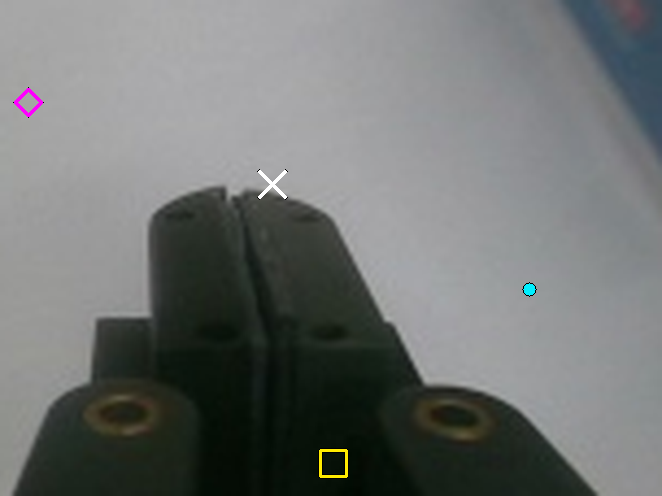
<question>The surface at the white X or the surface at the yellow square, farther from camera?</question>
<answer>The surface at the white X</answer>
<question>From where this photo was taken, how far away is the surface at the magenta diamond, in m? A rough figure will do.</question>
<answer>0.15 meters</answer>
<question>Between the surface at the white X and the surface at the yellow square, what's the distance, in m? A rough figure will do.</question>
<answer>0.08 meters</answer>
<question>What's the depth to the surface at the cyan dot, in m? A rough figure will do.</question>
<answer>0.17 meters</answer>
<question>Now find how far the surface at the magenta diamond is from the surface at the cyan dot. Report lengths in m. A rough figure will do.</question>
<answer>0.09 meters</answer>
